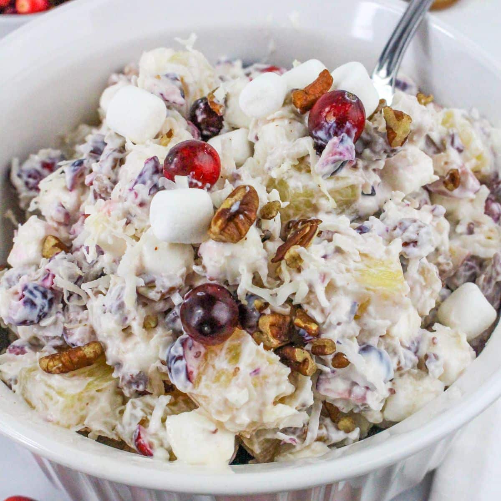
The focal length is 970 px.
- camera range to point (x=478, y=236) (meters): 0.274
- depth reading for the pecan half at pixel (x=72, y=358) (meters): 0.237
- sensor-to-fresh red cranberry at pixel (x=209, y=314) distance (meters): 0.222
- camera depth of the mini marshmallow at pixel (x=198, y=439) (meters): 0.224
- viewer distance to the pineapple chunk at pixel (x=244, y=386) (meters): 0.224
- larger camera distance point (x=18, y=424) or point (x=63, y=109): point (x=63, y=109)
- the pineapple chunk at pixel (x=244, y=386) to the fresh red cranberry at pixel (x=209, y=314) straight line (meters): 0.019
